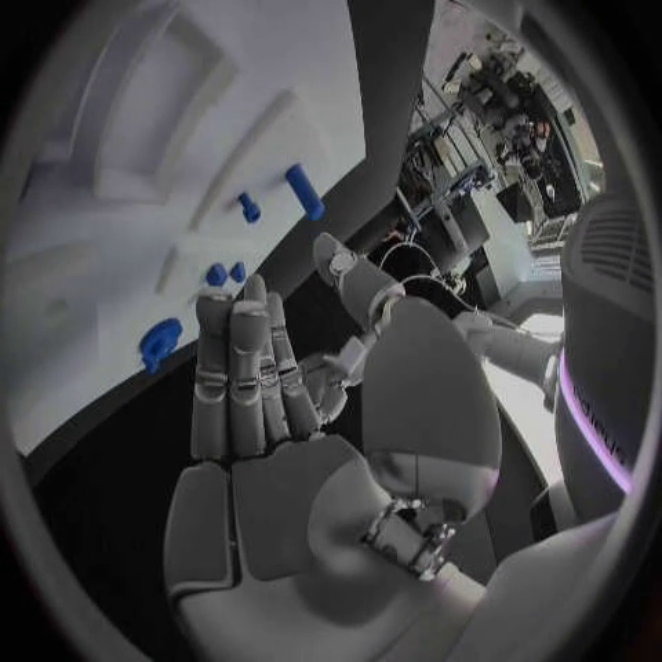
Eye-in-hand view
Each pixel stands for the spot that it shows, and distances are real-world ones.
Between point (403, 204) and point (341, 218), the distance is 35 inches.
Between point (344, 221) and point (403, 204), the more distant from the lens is point (403, 204).
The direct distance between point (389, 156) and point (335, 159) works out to 6 inches.
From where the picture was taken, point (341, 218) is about 15 inches away.
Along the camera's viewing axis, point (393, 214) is 45 inches out.
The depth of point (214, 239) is 6 inches.
